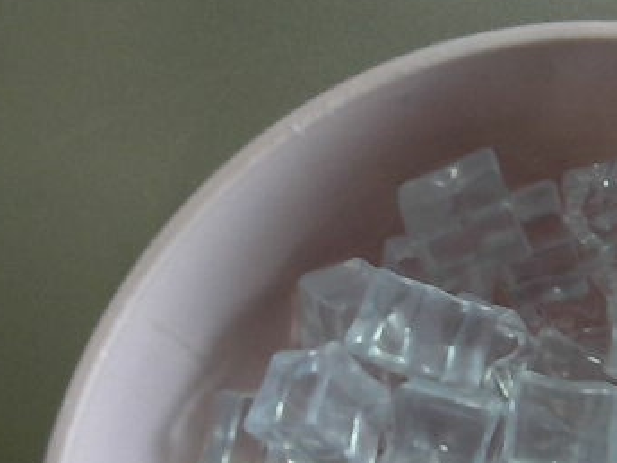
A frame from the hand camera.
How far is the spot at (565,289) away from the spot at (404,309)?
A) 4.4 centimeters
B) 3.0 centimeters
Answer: A
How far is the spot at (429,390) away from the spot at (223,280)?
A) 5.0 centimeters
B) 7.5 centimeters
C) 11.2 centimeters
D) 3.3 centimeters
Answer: A
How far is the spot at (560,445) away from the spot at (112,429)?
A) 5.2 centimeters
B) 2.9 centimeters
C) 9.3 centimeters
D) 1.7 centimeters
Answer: C
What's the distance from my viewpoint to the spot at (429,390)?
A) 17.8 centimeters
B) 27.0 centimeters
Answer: A
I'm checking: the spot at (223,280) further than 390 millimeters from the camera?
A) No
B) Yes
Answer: A
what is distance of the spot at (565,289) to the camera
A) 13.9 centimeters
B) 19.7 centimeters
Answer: B
